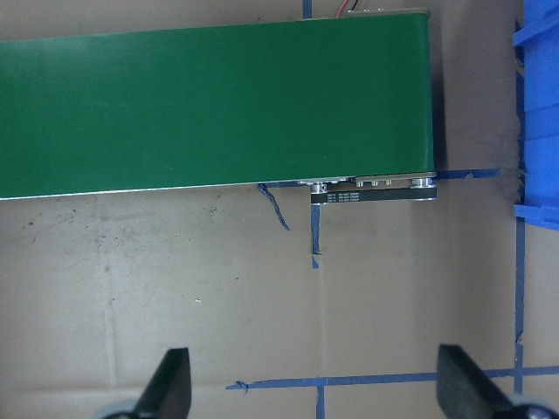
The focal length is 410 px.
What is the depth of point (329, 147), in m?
0.392
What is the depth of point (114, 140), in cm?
39.2
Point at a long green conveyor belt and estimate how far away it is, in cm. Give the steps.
Position in the image: (323, 98)
Edges: (208, 28), (218, 183)
Size in the image = √((218 - 208)² + (183 - 28)²) = 155 px
Physical size ≈ 14.7 cm
Distance from the camera = focal length × physical size / size in the image = 410 × 14.7 / 155 = 38.9 cm
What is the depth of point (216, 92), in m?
0.389
